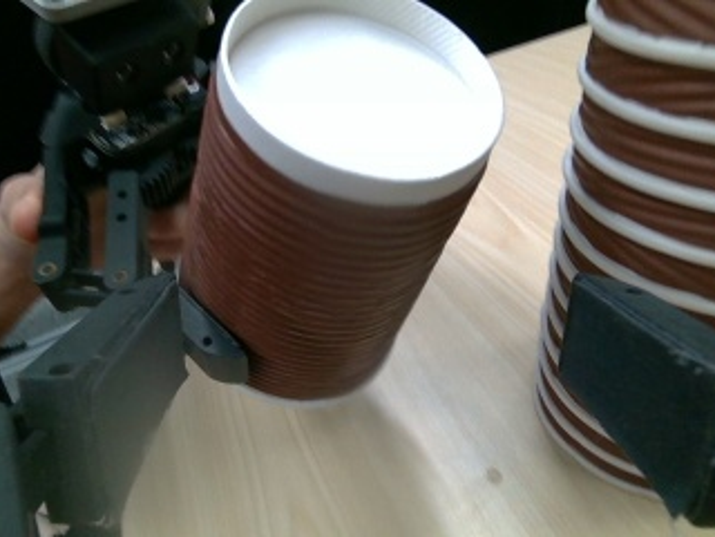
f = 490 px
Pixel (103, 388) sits 62 mm from the camera.
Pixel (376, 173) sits 94 mm from the camera.
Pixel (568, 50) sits 524 mm from the camera.
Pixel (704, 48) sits 97 mm from the camera.
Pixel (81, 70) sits 149 mm from the camera.
